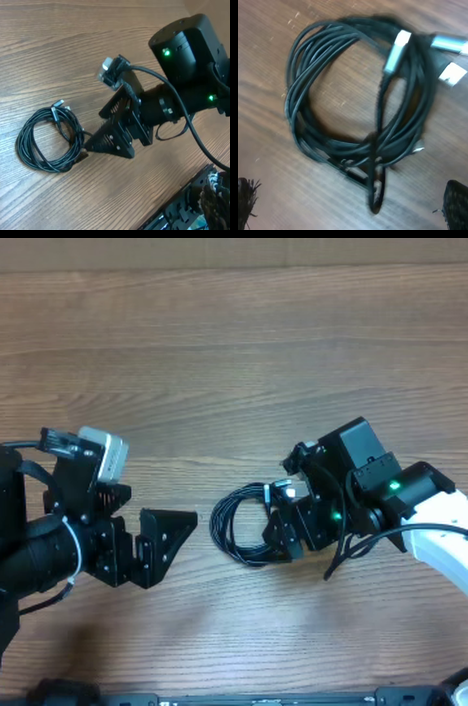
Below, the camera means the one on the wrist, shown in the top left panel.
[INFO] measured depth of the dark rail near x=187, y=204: 497 mm
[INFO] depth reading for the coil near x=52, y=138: 418 mm
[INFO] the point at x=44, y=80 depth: 454 mm
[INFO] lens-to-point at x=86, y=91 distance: 503 mm
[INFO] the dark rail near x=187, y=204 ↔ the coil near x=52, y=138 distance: 349 mm
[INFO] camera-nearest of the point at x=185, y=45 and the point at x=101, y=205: the point at x=185, y=45
